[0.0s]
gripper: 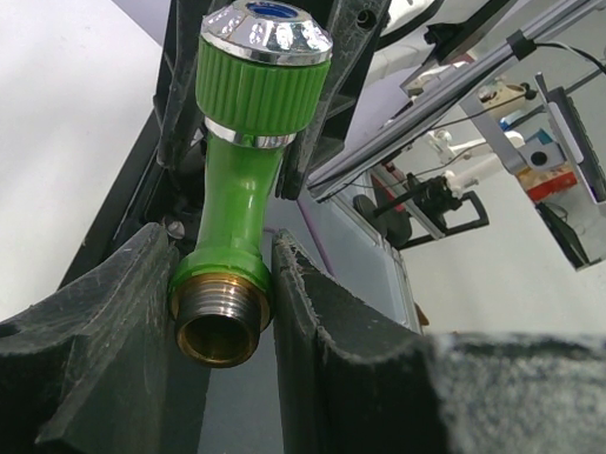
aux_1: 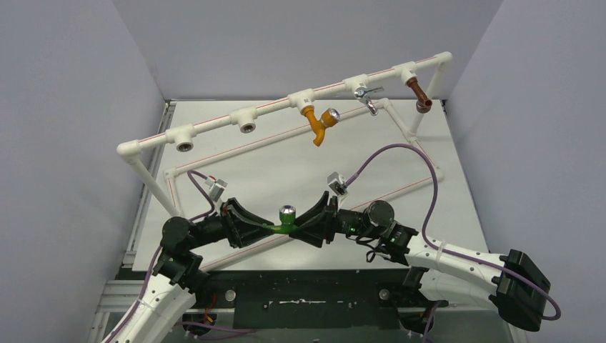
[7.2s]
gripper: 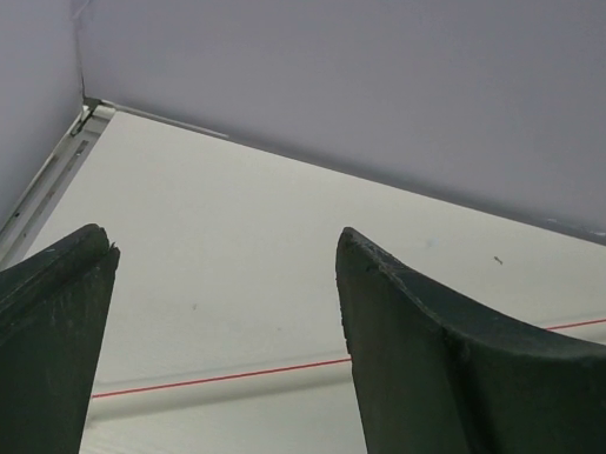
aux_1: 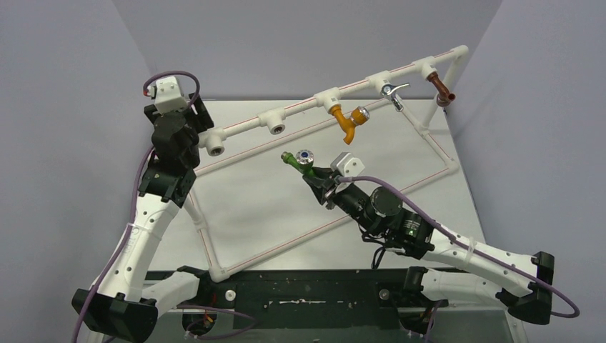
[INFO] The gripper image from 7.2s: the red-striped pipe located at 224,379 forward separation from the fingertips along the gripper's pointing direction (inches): 3.0
